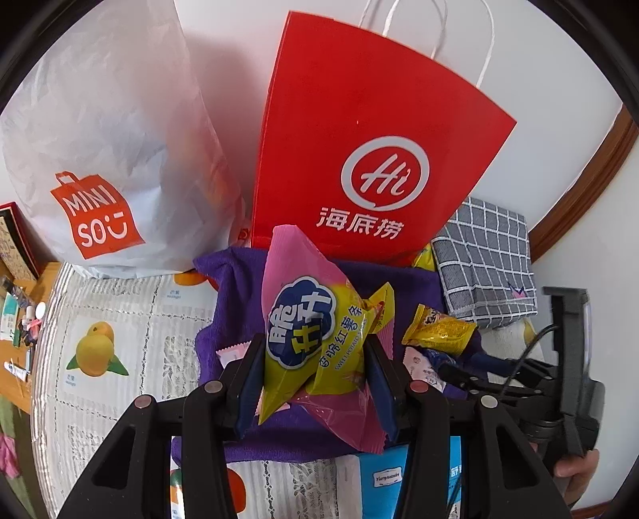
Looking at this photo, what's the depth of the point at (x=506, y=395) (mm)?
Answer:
roughly 131 millimetres
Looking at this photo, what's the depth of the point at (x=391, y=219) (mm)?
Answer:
roughly 249 millimetres
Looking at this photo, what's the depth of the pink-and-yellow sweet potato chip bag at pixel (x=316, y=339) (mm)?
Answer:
roughly 95 millimetres
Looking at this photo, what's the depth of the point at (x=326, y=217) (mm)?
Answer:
roughly 242 millimetres
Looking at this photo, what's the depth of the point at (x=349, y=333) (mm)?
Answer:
roughly 94 millimetres
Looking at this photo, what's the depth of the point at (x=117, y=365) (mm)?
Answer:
roughly 179 millimetres
